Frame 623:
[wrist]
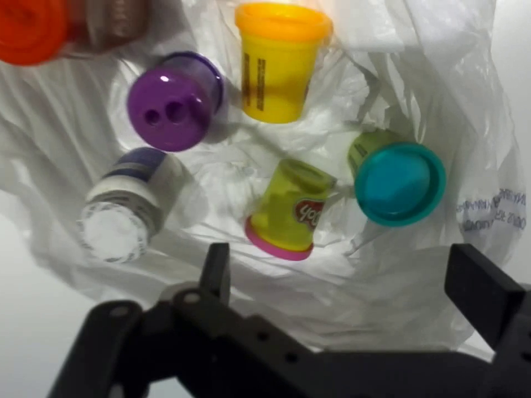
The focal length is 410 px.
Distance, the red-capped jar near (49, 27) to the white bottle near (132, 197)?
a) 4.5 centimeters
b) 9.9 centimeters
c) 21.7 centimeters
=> b)
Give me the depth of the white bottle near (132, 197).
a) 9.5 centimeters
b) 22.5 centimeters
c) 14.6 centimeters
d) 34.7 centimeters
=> b)
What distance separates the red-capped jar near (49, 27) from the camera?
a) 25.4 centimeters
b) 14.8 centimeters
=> b)
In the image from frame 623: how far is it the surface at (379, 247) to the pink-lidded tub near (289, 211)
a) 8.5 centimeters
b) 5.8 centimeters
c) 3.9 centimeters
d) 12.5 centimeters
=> a)
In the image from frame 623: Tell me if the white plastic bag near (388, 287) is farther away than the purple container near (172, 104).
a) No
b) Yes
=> b)
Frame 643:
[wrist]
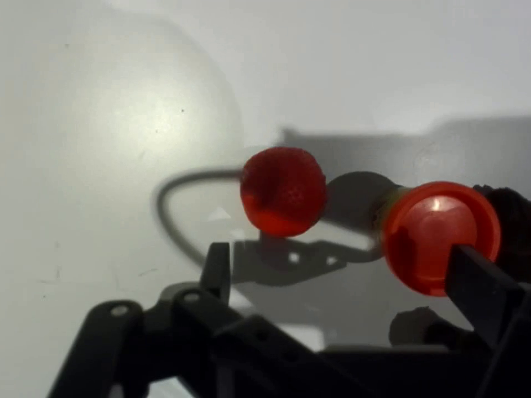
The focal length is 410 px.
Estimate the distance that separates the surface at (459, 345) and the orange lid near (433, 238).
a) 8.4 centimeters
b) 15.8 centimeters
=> a)
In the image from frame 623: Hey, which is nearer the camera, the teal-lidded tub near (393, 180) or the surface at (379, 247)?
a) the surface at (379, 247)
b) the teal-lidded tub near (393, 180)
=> b)
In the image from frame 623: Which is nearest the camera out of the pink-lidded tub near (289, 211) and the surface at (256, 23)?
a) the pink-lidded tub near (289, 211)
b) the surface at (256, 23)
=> b)
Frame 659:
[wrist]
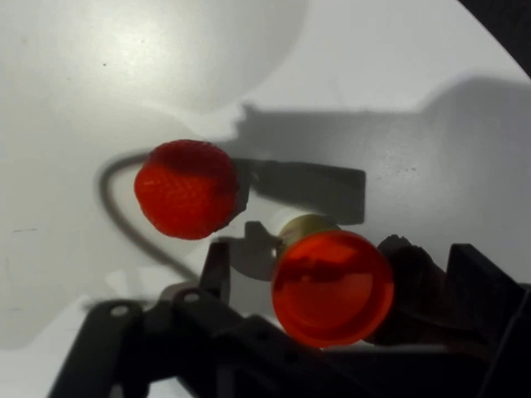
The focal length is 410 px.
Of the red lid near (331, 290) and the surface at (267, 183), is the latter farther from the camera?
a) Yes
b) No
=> a)
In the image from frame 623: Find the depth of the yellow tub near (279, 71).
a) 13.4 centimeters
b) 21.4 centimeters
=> b)
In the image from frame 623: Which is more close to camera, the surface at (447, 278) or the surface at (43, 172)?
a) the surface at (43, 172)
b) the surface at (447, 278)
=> b)
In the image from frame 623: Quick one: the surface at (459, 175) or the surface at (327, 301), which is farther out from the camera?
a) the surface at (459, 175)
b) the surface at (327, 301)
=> b)
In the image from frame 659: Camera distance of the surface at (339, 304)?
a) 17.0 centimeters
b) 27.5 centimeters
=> a)
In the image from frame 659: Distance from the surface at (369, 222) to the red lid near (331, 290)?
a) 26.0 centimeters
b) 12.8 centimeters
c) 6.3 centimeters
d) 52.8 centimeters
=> c)
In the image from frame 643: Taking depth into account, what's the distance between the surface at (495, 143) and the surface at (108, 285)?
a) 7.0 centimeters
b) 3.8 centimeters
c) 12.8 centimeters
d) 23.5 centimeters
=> d)
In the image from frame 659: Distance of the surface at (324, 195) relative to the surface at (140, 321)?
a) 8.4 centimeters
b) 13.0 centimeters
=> b)
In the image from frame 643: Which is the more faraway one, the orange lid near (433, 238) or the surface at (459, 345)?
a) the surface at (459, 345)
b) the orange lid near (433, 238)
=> a)
